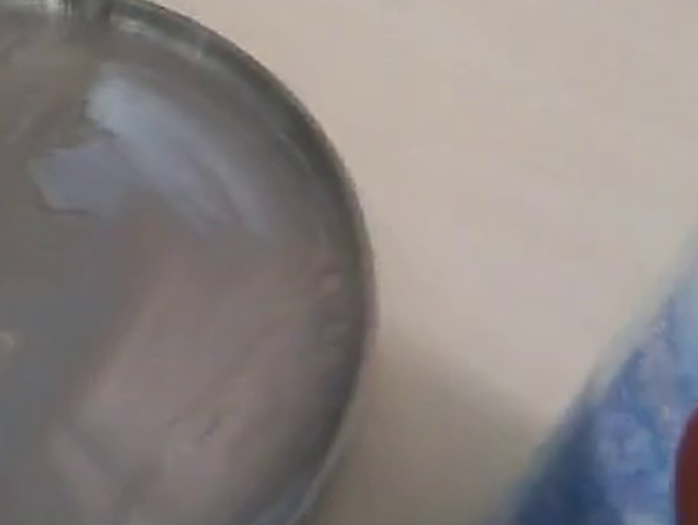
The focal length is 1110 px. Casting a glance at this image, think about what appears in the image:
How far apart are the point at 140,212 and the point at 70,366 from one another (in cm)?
6.0

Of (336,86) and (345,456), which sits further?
(336,86)

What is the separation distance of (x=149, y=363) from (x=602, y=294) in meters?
0.149

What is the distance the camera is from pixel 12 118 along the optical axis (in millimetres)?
380

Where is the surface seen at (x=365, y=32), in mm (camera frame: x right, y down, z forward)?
(7, -89, 429)

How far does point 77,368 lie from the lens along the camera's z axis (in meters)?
0.333

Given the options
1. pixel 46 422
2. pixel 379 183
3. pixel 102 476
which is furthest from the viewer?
pixel 379 183

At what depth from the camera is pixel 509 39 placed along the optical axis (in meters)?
0.435

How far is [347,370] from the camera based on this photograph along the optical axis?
334mm

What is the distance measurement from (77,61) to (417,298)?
0.150 m

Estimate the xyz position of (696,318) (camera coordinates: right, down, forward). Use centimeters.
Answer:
(5.1, 0.8, 17.1)

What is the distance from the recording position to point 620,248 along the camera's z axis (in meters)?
0.386

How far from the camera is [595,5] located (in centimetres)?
45.2

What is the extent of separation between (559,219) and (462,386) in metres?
0.076

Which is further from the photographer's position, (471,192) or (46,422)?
(471,192)

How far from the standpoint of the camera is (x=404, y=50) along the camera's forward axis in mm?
426

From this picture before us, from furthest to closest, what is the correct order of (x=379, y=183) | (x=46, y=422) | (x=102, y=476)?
(x=379, y=183) → (x=102, y=476) → (x=46, y=422)

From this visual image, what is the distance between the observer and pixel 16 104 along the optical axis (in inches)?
15.08

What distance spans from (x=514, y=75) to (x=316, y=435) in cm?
17.4

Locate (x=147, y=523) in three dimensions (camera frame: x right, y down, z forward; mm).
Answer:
(-56, 72, 310)

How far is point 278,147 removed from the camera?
14.90 inches

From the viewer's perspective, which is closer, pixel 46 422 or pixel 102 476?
pixel 46 422

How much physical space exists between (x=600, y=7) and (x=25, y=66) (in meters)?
0.227
